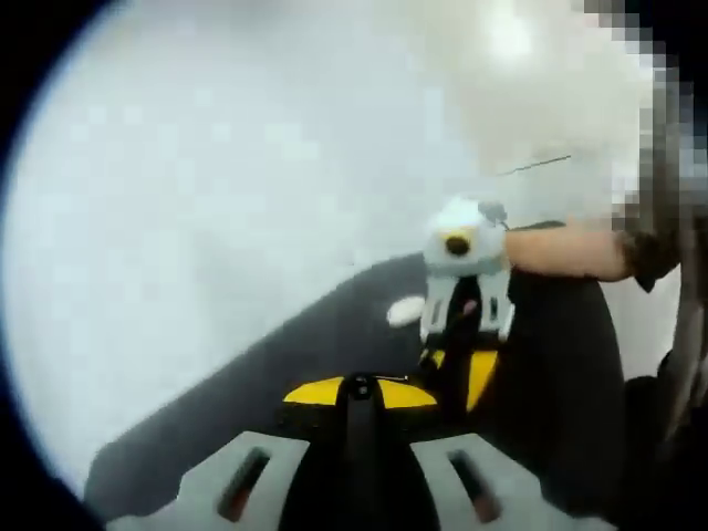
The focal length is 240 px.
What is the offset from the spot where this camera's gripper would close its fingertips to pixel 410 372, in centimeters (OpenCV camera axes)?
(5.4, 5.2, 10.0)

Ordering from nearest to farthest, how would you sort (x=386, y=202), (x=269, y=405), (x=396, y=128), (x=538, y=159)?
1. (x=269, y=405)
2. (x=538, y=159)
3. (x=396, y=128)
4. (x=386, y=202)

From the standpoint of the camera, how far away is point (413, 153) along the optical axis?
61.7cm

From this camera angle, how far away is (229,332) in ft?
1.760

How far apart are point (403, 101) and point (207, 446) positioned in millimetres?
880

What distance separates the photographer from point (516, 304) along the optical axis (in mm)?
239

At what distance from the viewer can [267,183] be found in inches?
25.67

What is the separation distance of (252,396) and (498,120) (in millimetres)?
793

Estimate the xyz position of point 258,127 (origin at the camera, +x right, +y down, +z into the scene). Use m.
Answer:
(-0.351, -0.498, 0.631)

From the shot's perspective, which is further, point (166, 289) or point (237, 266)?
point (237, 266)

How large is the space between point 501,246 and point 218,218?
64.4cm

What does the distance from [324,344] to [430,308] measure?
22.4cm

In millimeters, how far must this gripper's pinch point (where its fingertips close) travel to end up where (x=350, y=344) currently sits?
233

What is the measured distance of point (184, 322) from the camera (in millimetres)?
454

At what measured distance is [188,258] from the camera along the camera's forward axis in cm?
48.1

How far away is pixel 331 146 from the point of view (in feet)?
2.508

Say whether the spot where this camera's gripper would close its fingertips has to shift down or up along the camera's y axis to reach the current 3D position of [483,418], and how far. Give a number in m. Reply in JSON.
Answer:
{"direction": "down", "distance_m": 0.056}

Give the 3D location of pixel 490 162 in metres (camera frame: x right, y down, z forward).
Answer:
(0.344, -0.295, 0.500)

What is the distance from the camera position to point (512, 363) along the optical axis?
163 millimetres

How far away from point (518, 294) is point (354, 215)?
681mm

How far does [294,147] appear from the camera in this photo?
2.376 feet

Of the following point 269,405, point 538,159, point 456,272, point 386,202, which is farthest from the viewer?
point 386,202

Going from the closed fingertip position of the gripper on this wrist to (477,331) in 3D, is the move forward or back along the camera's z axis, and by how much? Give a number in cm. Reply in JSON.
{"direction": "forward", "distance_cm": 5.5}

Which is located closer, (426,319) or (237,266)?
(426,319)

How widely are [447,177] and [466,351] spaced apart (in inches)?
22.18

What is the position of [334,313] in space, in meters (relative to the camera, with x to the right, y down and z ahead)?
(-0.060, 0.092, 0.530)
